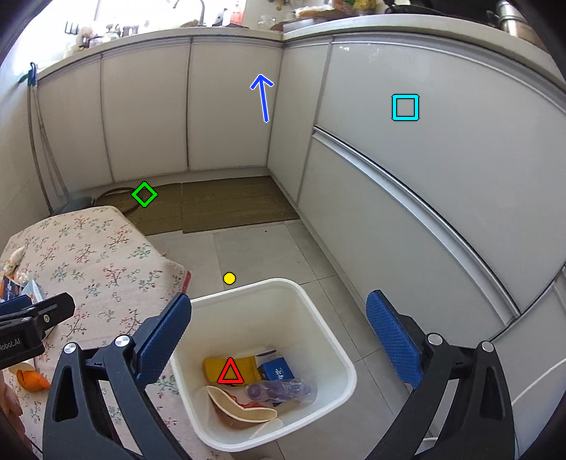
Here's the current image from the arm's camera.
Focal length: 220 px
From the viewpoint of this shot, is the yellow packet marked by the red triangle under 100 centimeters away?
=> yes
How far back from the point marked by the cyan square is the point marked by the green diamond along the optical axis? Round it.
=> 60 centimeters behind.
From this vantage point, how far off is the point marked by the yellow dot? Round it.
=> Depth: 66 centimeters.
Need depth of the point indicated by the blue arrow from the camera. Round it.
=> Depth: 77 centimeters.
